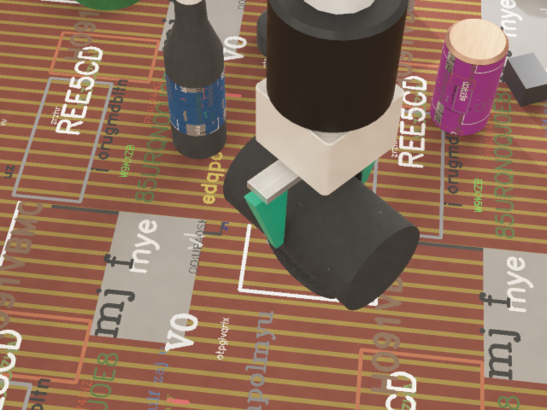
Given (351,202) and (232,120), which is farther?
(232,120)

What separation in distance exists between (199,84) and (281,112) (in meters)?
0.493

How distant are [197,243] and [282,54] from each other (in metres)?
0.566

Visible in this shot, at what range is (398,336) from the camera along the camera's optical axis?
0.999 metres

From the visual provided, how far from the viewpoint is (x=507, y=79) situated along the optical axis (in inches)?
46.66

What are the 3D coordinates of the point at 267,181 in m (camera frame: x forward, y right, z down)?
(0.576, -0.003, -0.013)

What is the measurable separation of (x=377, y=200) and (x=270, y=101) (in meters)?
0.112

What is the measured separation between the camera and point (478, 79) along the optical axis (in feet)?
3.489

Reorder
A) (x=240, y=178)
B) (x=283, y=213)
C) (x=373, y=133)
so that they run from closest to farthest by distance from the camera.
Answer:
(x=373, y=133) < (x=283, y=213) < (x=240, y=178)

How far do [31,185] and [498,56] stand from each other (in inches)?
19.95

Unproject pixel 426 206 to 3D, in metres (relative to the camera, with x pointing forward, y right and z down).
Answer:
(1.089, 0.161, 0.001)

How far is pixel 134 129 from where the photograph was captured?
1.143m

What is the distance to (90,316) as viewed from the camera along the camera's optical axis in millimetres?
1007

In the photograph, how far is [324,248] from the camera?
61.1 cm

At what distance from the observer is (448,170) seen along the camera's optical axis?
3.663 feet

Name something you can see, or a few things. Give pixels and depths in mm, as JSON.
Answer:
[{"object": "mug", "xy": [331, 233], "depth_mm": 609}, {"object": "can", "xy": [468, 76], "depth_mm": 1062}]

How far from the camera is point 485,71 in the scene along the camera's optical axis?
3.461 feet

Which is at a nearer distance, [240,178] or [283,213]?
[283,213]
